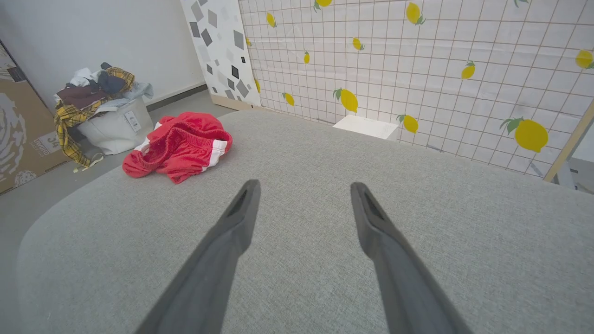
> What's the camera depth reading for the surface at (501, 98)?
62.7cm
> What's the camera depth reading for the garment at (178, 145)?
38.9cm
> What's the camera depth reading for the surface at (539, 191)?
26.6cm
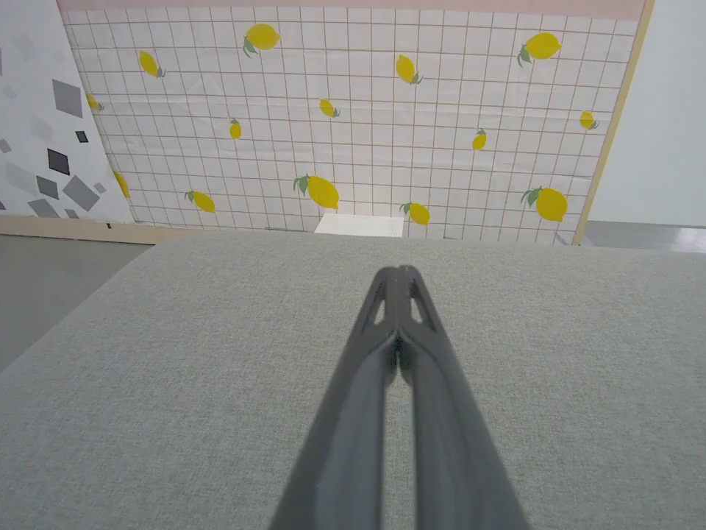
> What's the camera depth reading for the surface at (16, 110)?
95.9cm
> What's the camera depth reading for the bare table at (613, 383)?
24.7cm
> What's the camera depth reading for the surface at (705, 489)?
18.6cm
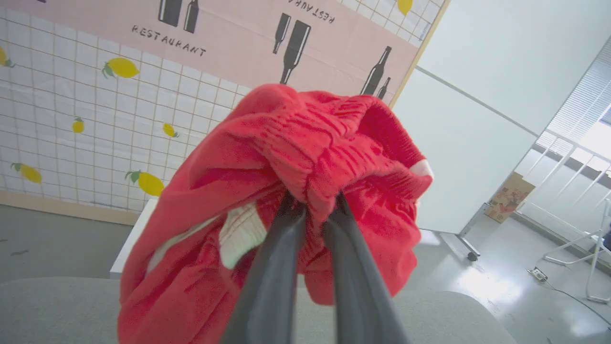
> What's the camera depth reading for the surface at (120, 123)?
66.7cm
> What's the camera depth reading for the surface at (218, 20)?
59.6cm
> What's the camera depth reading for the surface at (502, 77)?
107.6cm
